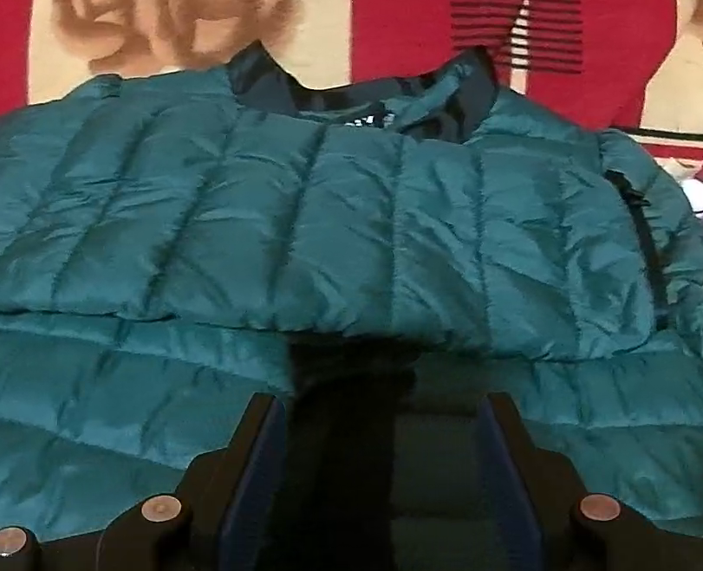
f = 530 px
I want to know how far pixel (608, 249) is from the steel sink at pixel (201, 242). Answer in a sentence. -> This photo doesn't show any steel sink.
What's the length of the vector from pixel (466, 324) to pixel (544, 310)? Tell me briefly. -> Close to 4.6 cm.
